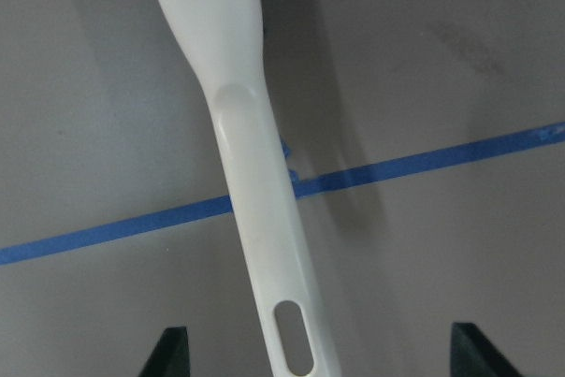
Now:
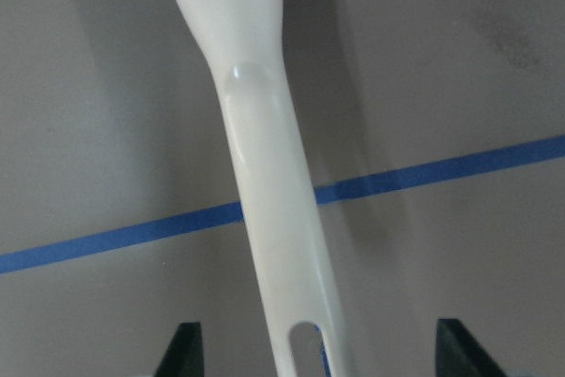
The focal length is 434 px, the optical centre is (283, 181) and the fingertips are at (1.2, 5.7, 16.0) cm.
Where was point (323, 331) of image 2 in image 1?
[302, 309]
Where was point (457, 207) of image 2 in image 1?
[428, 197]
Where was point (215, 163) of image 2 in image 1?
[211, 161]
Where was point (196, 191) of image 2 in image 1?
[195, 185]
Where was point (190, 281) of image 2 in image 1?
[192, 264]
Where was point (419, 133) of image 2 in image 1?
[392, 131]
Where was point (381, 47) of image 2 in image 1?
[355, 55]
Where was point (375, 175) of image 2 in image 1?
[354, 169]
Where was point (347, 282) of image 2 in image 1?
[332, 263]
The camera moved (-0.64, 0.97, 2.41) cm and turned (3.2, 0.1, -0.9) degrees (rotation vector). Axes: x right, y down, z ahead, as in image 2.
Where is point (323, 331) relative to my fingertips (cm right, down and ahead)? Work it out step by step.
Same point in image 1: (302, 309)
Lens distortion: small
Corrected for the turn = (302, 309) rotated by (-3.2, -0.1, 0.9) degrees = (299, 336)
Disparity in x = 299 - 323 = -24 px
Pixels from centre = 299 - 283 = 16 px
Depth = (focal length · move right - pixels from centre · move ahead) / disparity = (434 · (-0.64) - 16 · 2.41) / (-24) = (-277.76 - 38.56) / (-24) = -316.32 / (-24) = 13.2 cm
Right of the camera = (x - centre x) · depth / focal length = (323 - 283) · 13.2 / 434 = 1.2 cm
Down from the camera = (y - centre y) · depth / focal length = (331 - 181) · 13.2 / 434 = 4.6 cm
From the fingertips = (right, down, depth) - fingertips = (1.2, 4.6, 13.2) - (1.2, 5.7, 16.0) = (0.0, -1.1, -2.8) cm
Would the fingertips close on that exact spot? maybe
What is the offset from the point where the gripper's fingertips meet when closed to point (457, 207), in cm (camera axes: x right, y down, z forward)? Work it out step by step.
Same point in image 1: (428, 197)
Lens distortion: small
Corrected for the turn = (428, 197) rotated by (-3.2, -0.1, 0.9) degrees = (427, 224)
Disparity in x = 427 - 457 = -30 px
Pixels from centre = 427 - 283 = 144 px
Depth = (focal length · move right - pixels from centre · move ahead) / disparity = (434 · (-0.64) - 144 · 2.41) / (-30) = (-277.76 - 347.04) / (-30) = -624.8 / (-30) = 20.8 cm
Right of the camera = (x - centre x) · depth / focal length = (457 - 283) · 20.8 / 434 = 8.3 cm
Down from the camera = (y - centre y) · depth / focal length = (207 - 181) · 20.8 / 434 = 1.2 cm
From the fingertips = (right, down, depth) - fingertips = (8.3, 1.2, 20.8) - (1.2, 5.7, 16.0) = (7.1, -4.5, 4.8) cm
Would the fingertips close on that exact spot? no
